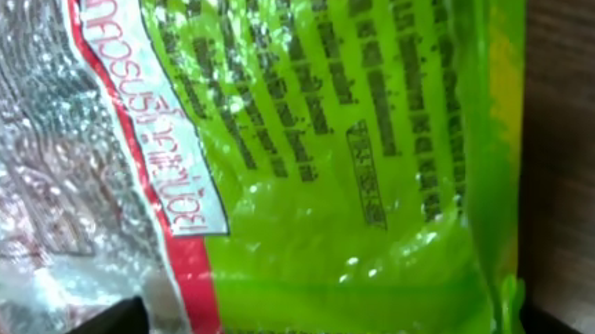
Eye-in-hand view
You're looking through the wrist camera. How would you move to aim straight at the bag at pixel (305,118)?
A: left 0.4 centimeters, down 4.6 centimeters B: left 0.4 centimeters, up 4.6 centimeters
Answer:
B
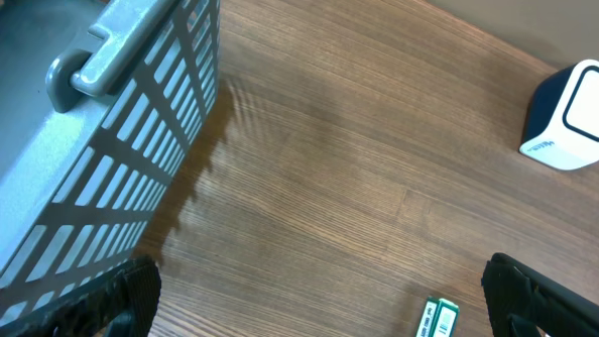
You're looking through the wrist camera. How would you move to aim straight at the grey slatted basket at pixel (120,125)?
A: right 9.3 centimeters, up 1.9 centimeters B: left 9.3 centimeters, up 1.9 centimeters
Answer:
B
